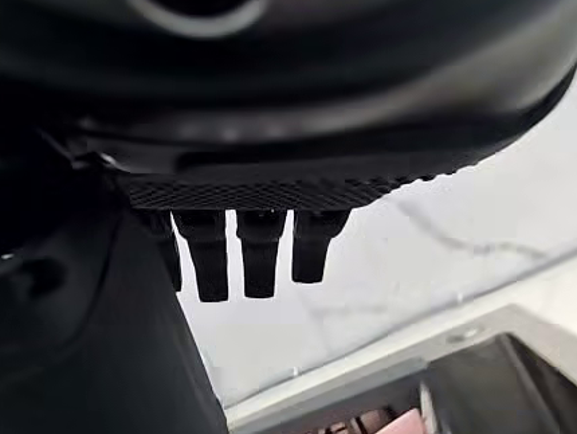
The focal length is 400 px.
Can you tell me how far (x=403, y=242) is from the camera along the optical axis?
0.496 meters

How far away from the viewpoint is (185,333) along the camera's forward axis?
73mm

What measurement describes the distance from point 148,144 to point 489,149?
0.058m

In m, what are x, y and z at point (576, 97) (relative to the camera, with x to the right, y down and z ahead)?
(0.289, -0.120, 0.437)

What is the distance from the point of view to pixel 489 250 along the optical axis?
0.471 meters

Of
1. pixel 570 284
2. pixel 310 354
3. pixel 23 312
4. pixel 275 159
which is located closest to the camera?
pixel 23 312

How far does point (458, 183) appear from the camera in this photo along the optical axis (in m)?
0.473

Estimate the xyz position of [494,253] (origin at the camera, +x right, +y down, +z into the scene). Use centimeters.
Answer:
(22.8, 4.1, 47.0)

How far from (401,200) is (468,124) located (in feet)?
1.438

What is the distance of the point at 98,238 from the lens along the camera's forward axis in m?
0.055

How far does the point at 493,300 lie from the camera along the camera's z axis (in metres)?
0.441

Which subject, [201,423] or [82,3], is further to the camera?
[201,423]

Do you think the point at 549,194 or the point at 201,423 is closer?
the point at 201,423

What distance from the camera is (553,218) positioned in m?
0.451

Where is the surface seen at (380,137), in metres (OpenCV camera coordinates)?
(0.014, -0.012, 0.065)

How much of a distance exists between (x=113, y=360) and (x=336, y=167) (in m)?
0.048

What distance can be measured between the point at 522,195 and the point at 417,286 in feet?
0.488

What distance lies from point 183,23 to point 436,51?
32mm

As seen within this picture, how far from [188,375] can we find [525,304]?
40.8 centimetres

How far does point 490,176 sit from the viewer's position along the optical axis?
46.3cm

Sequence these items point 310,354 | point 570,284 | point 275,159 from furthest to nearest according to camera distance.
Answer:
point 310,354
point 570,284
point 275,159

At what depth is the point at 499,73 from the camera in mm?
59

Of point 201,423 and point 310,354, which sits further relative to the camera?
point 310,354
